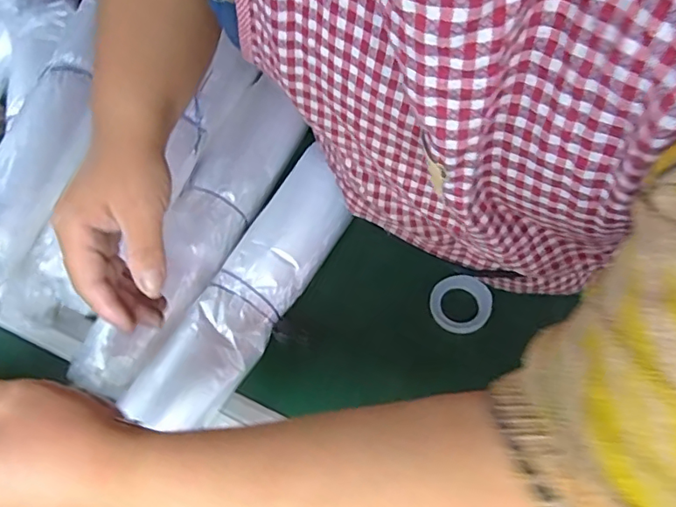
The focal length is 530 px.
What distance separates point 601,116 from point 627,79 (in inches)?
0.92

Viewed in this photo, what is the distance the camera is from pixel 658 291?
0.18 meters

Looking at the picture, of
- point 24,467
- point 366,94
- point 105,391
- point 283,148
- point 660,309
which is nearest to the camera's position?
point 660,309

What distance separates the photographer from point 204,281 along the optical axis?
0.49 m

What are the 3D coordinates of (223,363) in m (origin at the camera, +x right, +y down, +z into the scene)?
(-0.097, 0.093, 0.450)

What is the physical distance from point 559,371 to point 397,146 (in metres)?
0.17

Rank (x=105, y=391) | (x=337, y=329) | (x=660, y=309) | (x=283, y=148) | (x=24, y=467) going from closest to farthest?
(x=660, y=309) → (x=24, y=467) → (x=105, y=391) → (x=337, y=329) → (x=283, y=148)

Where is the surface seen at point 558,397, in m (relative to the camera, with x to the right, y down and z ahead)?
(0.087, 0.057, 0.210)

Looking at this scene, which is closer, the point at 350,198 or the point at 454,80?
the point at 454,80

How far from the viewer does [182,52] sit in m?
0.38

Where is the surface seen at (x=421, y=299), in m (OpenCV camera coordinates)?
(0.082, 0.045, 0.519)

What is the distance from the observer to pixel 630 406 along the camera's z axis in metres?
0.18

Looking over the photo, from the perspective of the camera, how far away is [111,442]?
225mm

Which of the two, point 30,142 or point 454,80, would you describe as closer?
point 454,80

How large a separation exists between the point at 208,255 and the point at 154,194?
0.18 metres

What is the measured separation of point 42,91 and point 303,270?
1.021 feet

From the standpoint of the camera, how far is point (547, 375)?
21.9 centimetres

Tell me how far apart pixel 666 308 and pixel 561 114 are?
0.10m

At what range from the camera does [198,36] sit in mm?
402

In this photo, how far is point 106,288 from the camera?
1.061 ft

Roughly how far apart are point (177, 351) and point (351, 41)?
29.5 cm

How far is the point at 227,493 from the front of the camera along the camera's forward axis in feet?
0.71

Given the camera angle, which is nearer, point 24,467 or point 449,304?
point 24,467
